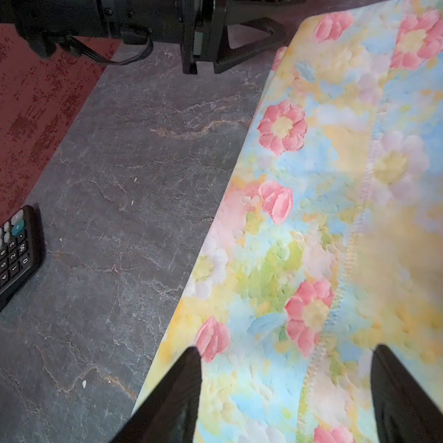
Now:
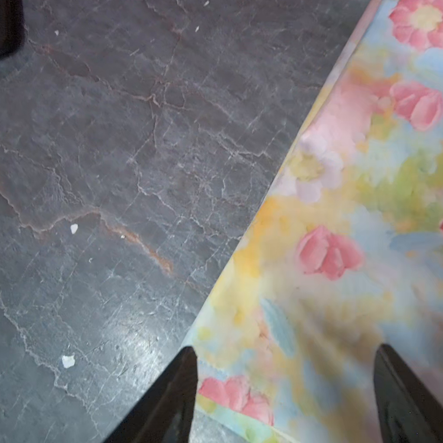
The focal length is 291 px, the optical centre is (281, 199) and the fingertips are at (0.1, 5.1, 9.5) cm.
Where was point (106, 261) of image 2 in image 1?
[103, 404]
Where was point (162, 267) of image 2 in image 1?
[132, 398]
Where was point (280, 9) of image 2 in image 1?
[177, 164]
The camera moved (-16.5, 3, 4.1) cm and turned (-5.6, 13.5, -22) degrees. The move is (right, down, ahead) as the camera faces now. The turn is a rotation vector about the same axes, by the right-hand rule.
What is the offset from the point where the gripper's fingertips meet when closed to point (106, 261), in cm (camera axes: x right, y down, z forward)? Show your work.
In image 1: (103, 404)
Lens distortion: small
Corrected for the turn = (103, 404) rotated by (5.6, -13.5, 22) degrees = (-70, 299)
Disparity in x = -70 − 106 = -176 px
Pixels from centre = -70 − 281 = -351 px
Depth = (focal length × move right − pixels from centre × move ahead) ÷ disparity = (291 × (-16.5) − (-351) × 4.1) ÷ (-176) = (-4801.5 − (-1439.1)) ÷ (-176) = -3362.4 ÷ (-176) = 19.1 cm
Right of the camera ≈ -11.5 cm
Down from the camera ≈ 3.8 cm
Offset = (right, down, depth) − fingertips = (-11.5, 3.8, 19.1) − (0.1, 5.1, 9.5) = (-11.6, -1.3, 9.6) cm
If I closed now, would that point be between the fingertips? no
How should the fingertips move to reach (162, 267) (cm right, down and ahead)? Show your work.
In image 1: (132, 398)
Lens distortion: small
Corrected for the turn = (132, 398) rotated by (5.6, -13.5, 22) degrees = (-28, 301)
Disparity in x = -28 − 162 = -190 px
Pixels from centre = -28 − 281 = -309 px
Depth = (focal length × move right − pixels from centre × move ahead) ÷ disparity = (291 × (-16.5) − (-309) × 4.1) ÷ (-190) = (-4801.5 − (-1266.9)) ÷ (-190) = -3534.6 ÷ (-190) = 18.6 cm
Right of the camera ≈ -7.6 cm
Down from the camera ≈ 4.0 cm
Offset = (right, down, depth) − fingertips = (-7.6, 4.0, 18.6) − (0.1, 5.1, 9.5) = (-7.7, -1.1, 9.1) cm
If I closed now, would that point be between the fingertips? no
